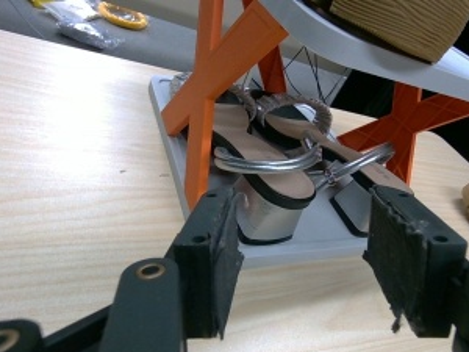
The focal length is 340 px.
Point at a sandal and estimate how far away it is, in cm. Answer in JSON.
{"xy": [275, 185], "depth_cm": 23.9}
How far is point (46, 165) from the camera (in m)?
0.244
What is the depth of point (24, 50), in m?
0.333
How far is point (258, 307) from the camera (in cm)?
23.3
